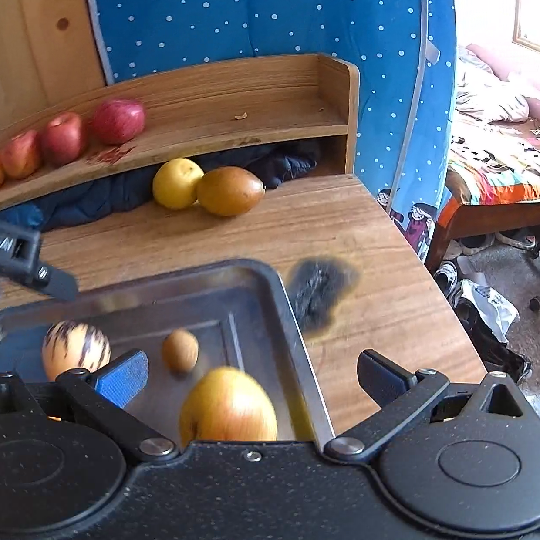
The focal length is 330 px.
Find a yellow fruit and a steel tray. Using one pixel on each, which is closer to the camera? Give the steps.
Yellow fruit: at (174, 183), depth ≈ 32.8 cm
Steel tray: at (235, 305), depth ≈ 26.4 cm
Compare the depths: 26.4 < 32.8
Answer: steel tray
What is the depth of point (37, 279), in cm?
14.7
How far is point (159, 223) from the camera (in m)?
0.352
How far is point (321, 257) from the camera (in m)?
0.293
